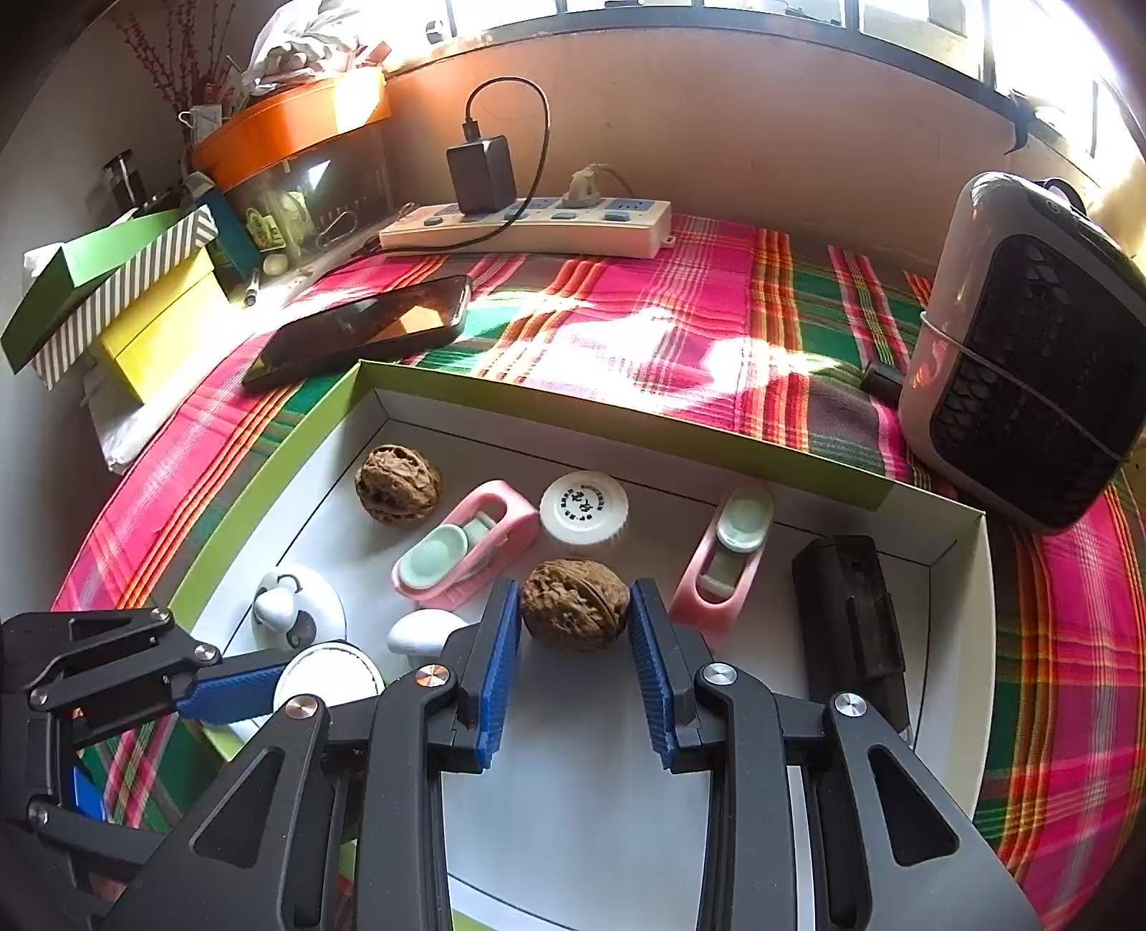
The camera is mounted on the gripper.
Scanning the photo from the right edge inward, does the power strip show up later than the phone?
Answer: No.
After rotating the frame by 180°, which direction from the phone, left or right, would you look to find the power strip?
Answer: Left.
In a re-render with exponential distance fog, which would show weaker contrast, the power strip or the walnut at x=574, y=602?
Answer: The power strip.
Treating the image as a 2D array with row 0 at the bottom, is the walnut in a higher-numbered row than the power strip?
Answer: No.
